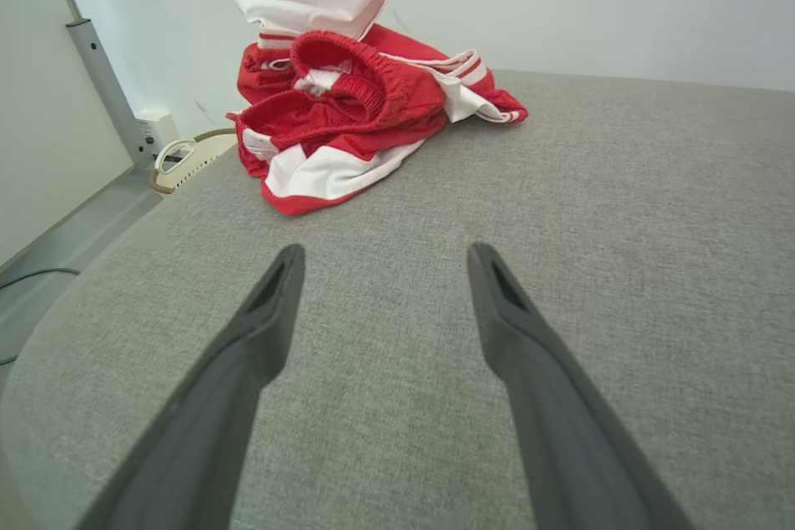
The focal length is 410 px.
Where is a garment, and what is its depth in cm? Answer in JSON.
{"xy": [331, 133], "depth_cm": 26.3}
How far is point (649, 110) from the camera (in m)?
0.32
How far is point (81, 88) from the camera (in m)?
0.72
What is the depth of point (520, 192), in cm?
24.7
